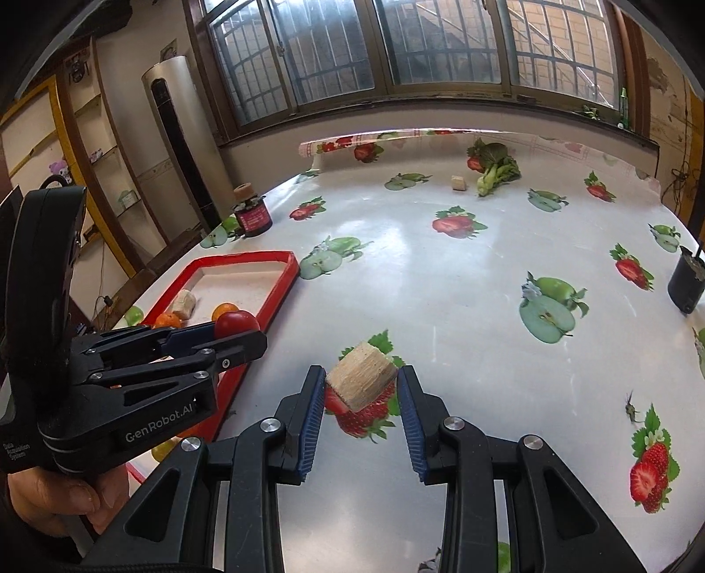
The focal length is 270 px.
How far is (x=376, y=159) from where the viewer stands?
56.6 cm

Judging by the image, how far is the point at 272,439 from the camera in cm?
7.0

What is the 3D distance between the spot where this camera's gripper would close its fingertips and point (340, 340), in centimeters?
11.7

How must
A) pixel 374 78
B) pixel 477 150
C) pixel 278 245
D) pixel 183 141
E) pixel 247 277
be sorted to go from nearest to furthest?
pixel 247 277 → pixel 278 245 → pixel 477 150 → pixel 374 78 → pixel 183 141

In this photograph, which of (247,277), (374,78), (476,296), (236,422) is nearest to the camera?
(236,422)

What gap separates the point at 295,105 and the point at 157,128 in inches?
42.75

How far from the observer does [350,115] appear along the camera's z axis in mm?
1196

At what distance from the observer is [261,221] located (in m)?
0.44

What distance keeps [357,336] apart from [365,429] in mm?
87

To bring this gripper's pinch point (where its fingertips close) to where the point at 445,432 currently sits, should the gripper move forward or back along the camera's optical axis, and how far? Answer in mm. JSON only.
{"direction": "back", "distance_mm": 58}

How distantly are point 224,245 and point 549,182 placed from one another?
2.068 ft

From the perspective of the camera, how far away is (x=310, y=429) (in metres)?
0.08

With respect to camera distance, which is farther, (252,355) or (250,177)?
(250,177)

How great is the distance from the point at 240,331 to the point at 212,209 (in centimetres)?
198.2

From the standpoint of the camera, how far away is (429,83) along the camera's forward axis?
38.71 inches

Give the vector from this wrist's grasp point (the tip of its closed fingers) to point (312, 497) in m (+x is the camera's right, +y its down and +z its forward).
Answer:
(-0.034, 0.096, 0.020)

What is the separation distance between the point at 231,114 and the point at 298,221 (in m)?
1.98

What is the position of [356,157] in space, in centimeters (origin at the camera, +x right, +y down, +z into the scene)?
(-0.7, -35.0, 58.4)

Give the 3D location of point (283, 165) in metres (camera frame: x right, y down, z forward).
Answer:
(-0.518, -0.946, 1.638)

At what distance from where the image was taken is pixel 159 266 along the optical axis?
1235 mm

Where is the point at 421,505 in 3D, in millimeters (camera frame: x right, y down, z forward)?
(39, 127, 134)

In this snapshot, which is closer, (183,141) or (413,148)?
(413,148)

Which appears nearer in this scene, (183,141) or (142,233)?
(183,141)

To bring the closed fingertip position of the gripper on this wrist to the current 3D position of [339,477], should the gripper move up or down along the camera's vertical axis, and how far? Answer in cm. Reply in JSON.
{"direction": "down", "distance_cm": 8.2}

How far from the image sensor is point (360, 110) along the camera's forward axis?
1152mm

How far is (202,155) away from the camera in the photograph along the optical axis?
1.48 metres

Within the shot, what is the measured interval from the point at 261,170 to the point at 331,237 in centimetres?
177.7
